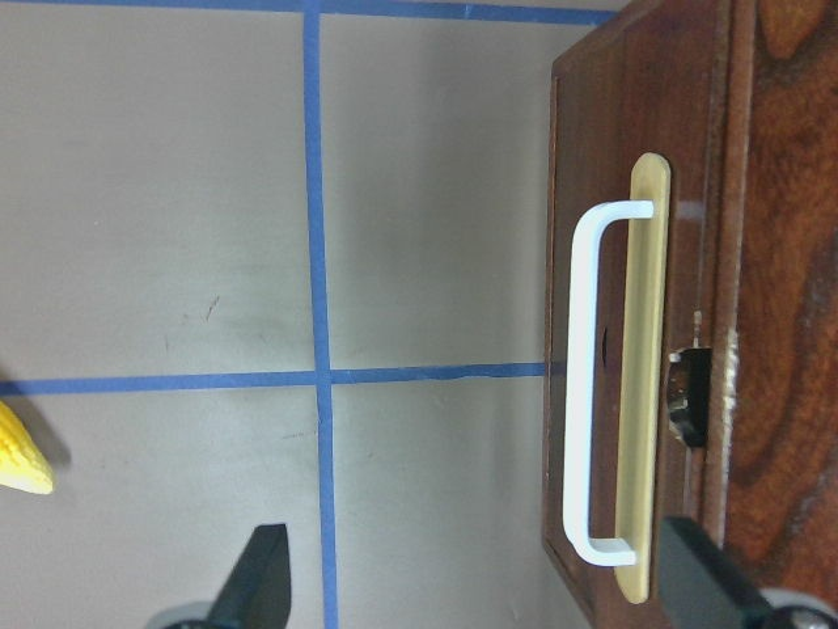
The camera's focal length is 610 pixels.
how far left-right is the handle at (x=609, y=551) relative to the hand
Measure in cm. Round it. 7 centimetres right
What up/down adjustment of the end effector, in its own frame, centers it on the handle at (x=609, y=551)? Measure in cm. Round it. 6 centimetres down
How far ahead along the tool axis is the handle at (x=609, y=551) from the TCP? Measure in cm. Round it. 11 centimetres
